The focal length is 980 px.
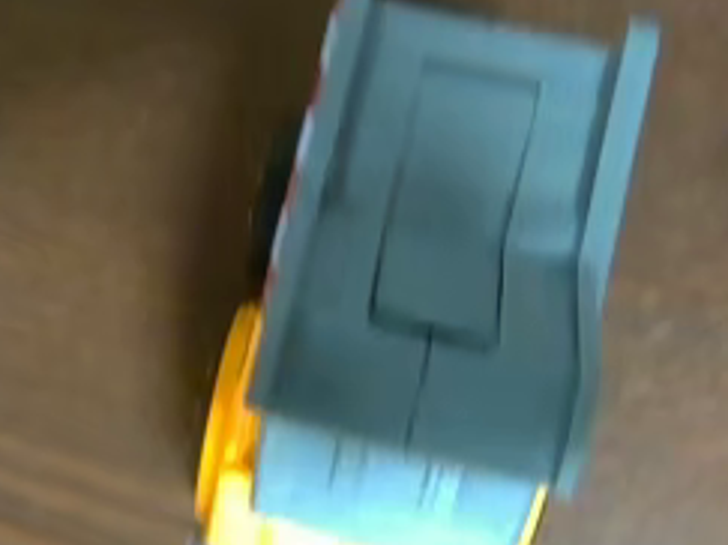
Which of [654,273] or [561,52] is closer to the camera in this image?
[561,52]

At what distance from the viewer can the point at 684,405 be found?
21.0cm

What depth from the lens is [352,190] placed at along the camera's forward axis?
142 millimetres

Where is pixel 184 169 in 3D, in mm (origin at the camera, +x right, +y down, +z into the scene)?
(-39, -22, 205)

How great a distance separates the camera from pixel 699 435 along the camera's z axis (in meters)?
0.210

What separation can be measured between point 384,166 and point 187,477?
0.093m

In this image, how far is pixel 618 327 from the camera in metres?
0.209

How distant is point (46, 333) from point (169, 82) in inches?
2.37

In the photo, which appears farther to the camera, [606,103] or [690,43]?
[690,43]

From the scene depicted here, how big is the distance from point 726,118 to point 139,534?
0.491 ft

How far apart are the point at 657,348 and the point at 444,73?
0.091 meters

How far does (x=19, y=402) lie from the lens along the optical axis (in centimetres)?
20.2

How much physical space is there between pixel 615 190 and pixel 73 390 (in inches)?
4.69

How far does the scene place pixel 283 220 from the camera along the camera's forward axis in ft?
0.461

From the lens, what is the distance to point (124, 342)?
8.01 inches

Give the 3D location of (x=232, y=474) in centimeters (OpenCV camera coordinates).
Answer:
(-2.1, 3.2, 15.5)

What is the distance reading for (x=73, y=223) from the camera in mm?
204

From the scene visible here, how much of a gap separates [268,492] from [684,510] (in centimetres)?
10.5

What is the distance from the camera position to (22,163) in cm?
20.3

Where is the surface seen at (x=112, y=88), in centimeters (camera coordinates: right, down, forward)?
(-5.5, -4.0, 20.4)

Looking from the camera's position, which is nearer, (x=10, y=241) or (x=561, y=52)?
(x=561, y=52)
